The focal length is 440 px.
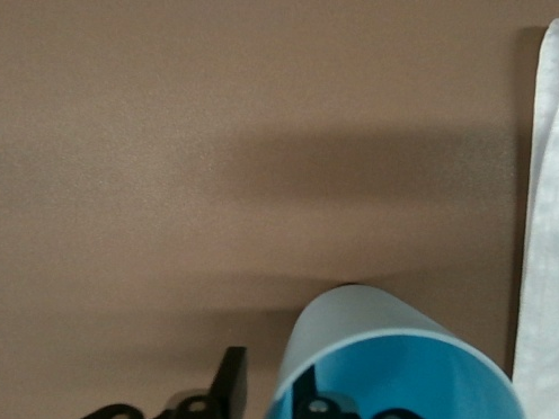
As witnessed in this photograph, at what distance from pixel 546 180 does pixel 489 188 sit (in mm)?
23

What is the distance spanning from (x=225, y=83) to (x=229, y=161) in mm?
33

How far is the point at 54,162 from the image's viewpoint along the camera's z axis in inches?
7.63

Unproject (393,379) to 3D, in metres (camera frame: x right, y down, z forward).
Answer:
(0.051, 0.076, 0.191)

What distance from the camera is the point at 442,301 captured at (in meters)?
0.195

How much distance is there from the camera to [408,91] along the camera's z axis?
187 mm

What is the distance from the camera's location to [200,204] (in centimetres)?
19.4

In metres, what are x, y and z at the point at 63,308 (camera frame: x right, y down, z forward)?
(-0.098, 0.045, 0.199)

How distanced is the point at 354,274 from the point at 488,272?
61 millimetres

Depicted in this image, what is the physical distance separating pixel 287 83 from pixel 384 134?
4.7 cm

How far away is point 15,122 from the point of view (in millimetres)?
193

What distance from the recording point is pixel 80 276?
198 mm

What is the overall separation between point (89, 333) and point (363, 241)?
13.1 centimetres

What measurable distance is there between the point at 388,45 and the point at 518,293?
4.94 inches

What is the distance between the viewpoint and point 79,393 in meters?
0.203

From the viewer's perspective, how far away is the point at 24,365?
0.202m

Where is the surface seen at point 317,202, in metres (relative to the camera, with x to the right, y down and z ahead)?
(0.017, -0.003, 0.192)

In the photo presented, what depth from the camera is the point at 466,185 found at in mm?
190
